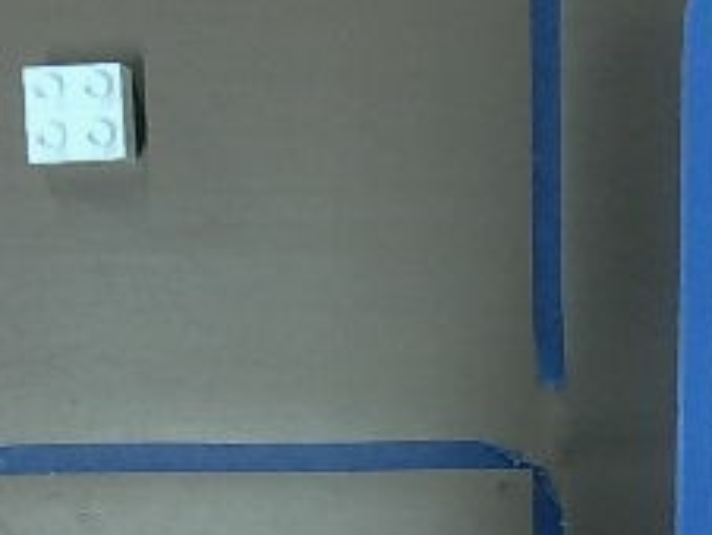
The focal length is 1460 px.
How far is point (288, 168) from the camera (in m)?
0.50
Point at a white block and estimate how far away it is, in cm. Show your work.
Pixel: (77, 105)
Endpoints: (26, 113), (133, 113)
Size in the image = 133 - 26 = 107 px
Real size ≈ 3.6 cm
Distance from the camera = focal length · real size / size in the image = 1460 · 3.6 / 107 = 49.1 cm
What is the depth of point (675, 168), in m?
0.51
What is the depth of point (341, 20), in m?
0.50
